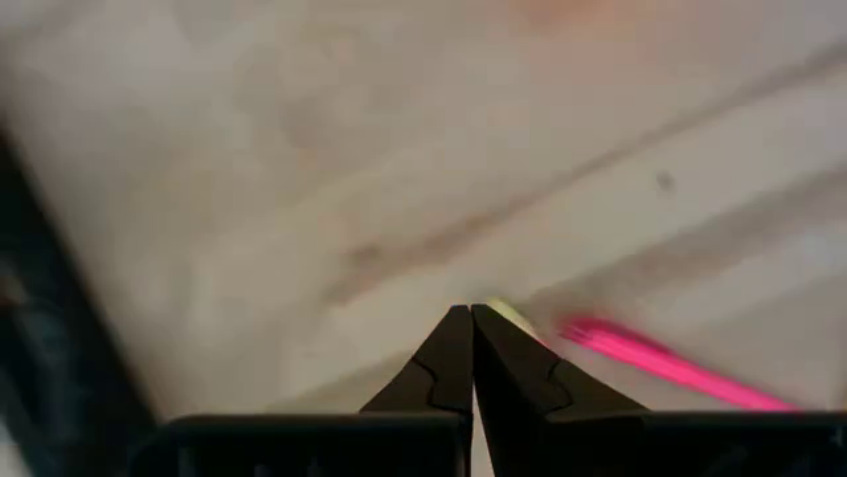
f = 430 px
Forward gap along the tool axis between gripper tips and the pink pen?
Approximately 7.6 cm

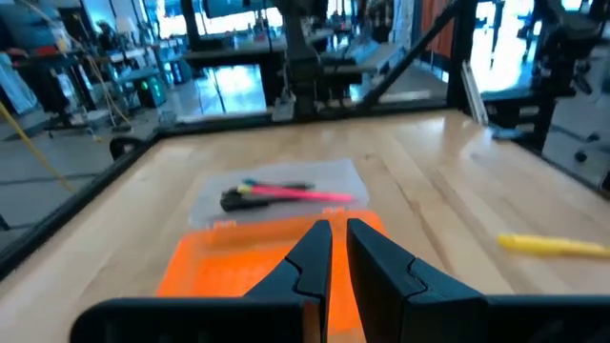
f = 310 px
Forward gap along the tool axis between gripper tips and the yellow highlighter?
Approximately 16.7 cm

